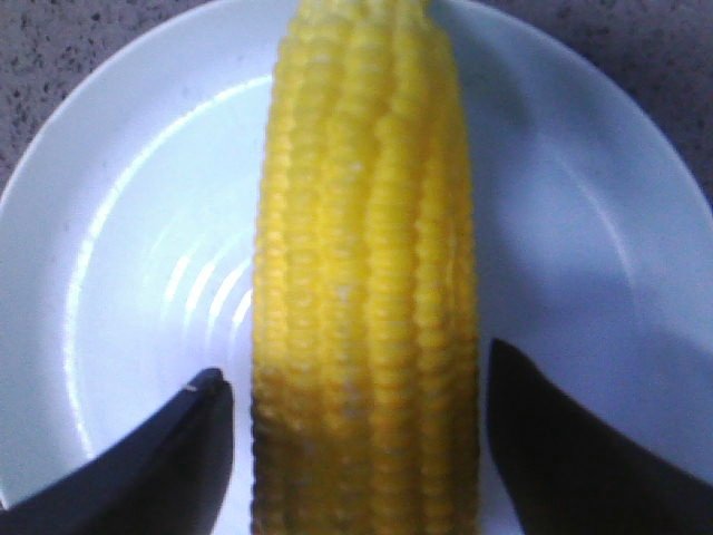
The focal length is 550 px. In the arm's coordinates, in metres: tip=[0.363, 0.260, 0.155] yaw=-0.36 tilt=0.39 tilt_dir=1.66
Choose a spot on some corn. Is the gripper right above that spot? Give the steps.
Corn: pixel (364, 367)
Spot straight below the gripper: (366, 405)
Gap right in the image ≈ 0.004 m
Gap up in the image ≈ 0.013 m
Image right, in the arm's axes = (cos(yaw), sin(yaw)) = (cos(-0.36), sin(-0.36)) = (0.936, -0.352)
Image up, in the arm's axes = (-sin(yaw), cos(yaw)) = (0.352, 0.936)
Move = gap right × image right + gap up × image up = 0.004 × (0.936, -0.352) + 0.013 × (0.352, 0.936) = (0.008, 0.011) m
Target = tip + move = (0.363, 0.260) + (0.008, 0.011) = (0.371, 0.271) m
Length of the move = √(0.008² + 0.011²) = 0.014 m
Lined up (within 0.02 m)? 0.014 < 0.02, so yes
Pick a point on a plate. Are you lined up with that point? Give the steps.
Plate: pixel (127, 211)
Spot straight below the gripper: (366, 405)
Gap right in the image ≈ -0.069 m
Gap up in the image ≈ 0.046 m
Image right, in the arm's axes = (cos(yaw), sin(yaw)) = (cos(-0.36), sin(-0.36)) = (0.936, -0.352)
Image up, in the arm's axes = (-sin(yaw), cos(yaw)) = (0.352, 0.936)
Move = gap right × image right + gap up × image up = -0.069 × (0.936, -0.352) + 0.046 × (0.352, 0.936) = (-0.048, 0.067) m
Target = tip + move = (0.363, 0.260) + (-0.048, 0.067) = (0.315, 0.327) m
Length of the move = √((-0.048)² + 0.067²) = 0.082 m
Lined up (within 0.02 m)? 0.082 ≥ 0.02, so no
